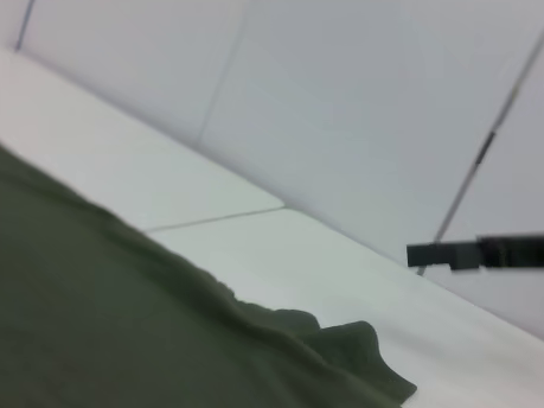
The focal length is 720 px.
Measured from the camera, pixel (250, 45) is 99 centimeters away.
The distance between the lens and pixel (29, 400) is 39 centimeters.
In this image, the depth of pixel (171, 123) is roughly 106 centimeters.
From the viewpoint, pixel (260, 27) is farther than pixel (59, 291) by approximately 47 centimeters.
The camera depth at pixel (249, 163) is 101 centimeters.
The camera depth at pixel (4, 4) is 111 centimeters.
